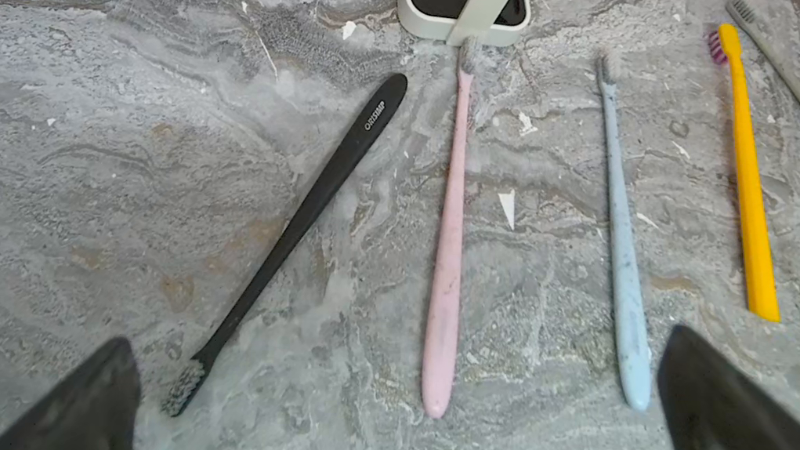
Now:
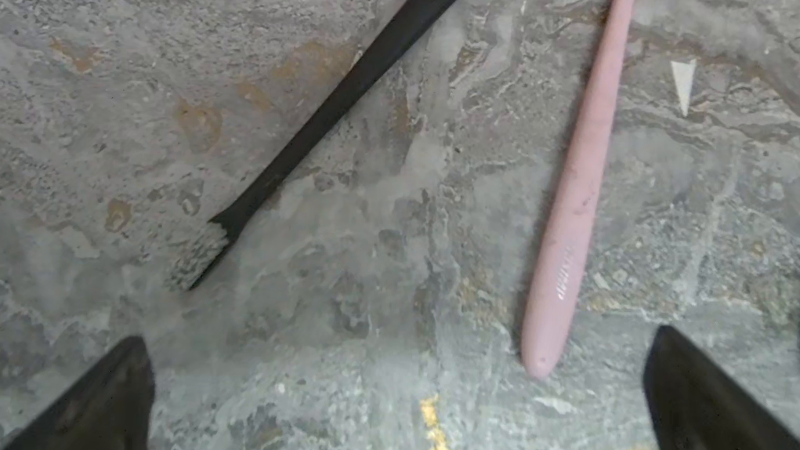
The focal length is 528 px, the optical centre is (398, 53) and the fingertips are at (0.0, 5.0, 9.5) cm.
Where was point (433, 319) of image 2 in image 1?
[356, 408]
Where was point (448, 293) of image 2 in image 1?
[365, 387]
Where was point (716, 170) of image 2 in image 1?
[539, 264]
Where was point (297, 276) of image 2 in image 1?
[255, 393]
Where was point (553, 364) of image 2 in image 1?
[443, 417]
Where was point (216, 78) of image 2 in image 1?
[188, 256]
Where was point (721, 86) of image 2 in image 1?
[533, 205]
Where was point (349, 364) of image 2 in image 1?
out of view
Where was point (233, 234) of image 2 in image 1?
[206, 368]
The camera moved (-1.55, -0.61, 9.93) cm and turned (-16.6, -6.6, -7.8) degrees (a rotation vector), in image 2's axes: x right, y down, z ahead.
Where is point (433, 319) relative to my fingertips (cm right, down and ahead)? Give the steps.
Match in image 1: (356, 408)
Lens distortion: small, but non-square pixels can throw off triangulation
Estimated depth ≈ 16.5 cm
Right of the camera ≈ 1.1 cm
Down from the camera ≈ 7.8 cm
Offset = (right, down, depth) − fingertips = (1.1, 7.8, 16.5) − (0.0, 5.0, 9.5) = (1.1, 2.8, 7.0) cm
Between the fingers? no
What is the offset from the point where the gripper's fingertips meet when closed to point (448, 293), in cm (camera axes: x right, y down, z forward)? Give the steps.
Match in image 1: (365, 387)
Lens distortion: small, but non-square pixels can throw off triangulation
Estimated depth ≈ 16.7 cm
Right of the camera ≈ 1.6 cm
Down from the camera ≈ 7.1 cm
Offset = (right, down, depth) − fingertips = (1.6, 7.1, 16.7) − (0.0, 5.0, 9.5) = (1.6, 2.1, 7.2) cm
Between the fingers? no
